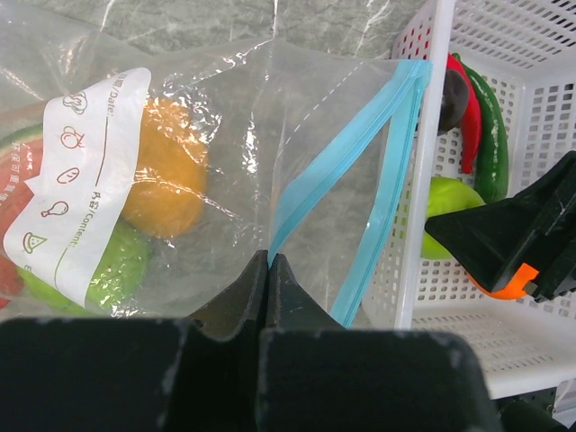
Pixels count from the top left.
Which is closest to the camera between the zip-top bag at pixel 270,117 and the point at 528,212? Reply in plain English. The point at 528,212 is in front.
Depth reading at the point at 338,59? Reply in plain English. The point at 338,59 sits about 321 millimetres away.
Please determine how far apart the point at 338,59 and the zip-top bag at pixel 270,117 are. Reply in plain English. It's about 87 millimetres.
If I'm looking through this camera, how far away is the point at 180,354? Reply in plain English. 34 millimetres.
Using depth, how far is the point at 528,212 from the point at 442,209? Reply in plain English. Somewhere around 75 millimetres.
